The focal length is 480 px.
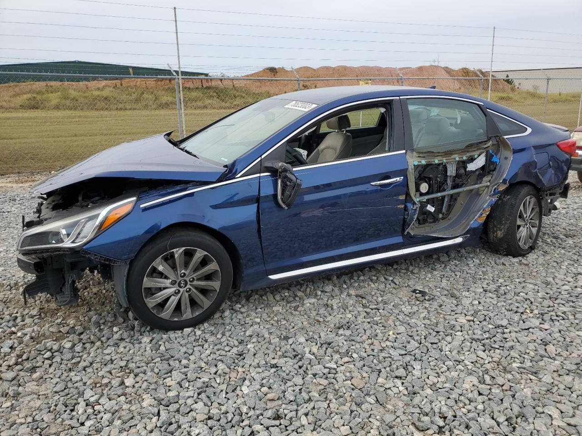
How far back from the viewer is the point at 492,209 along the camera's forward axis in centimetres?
465

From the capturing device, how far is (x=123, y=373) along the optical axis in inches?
120

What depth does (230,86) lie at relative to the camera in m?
18.7

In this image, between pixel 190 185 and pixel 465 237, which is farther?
pixel 465 237

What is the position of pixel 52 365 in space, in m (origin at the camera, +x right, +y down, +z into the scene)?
(-1.56, 0.97, 3.14)

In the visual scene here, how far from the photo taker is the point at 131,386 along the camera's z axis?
9.59 feet

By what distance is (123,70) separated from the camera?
14.2m

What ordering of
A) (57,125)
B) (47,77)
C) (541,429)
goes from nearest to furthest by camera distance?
(541,429) < (47,77) < (57,125)

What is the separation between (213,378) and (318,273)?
4.03ft

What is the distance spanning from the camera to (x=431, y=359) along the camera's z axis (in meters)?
3.16

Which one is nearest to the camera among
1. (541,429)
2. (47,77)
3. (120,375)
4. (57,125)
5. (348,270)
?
(541,429)

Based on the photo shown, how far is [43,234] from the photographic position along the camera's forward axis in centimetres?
317

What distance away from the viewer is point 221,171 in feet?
11.4

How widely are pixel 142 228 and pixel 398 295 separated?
2170 millimetres

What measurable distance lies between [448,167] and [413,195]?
0.54 meters

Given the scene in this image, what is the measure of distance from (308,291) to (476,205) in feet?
5.94

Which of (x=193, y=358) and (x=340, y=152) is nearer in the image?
(x=193, y=358)

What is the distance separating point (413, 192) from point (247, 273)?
158cm

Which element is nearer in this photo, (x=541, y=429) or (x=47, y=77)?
(x=541, y=429)

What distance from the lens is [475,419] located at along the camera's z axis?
8.54 feet

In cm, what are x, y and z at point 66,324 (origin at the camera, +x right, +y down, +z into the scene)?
(-169, 80, 362)

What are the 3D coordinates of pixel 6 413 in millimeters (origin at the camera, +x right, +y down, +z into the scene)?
(-1596, 1094, 2689)

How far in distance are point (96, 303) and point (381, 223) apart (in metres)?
2.42
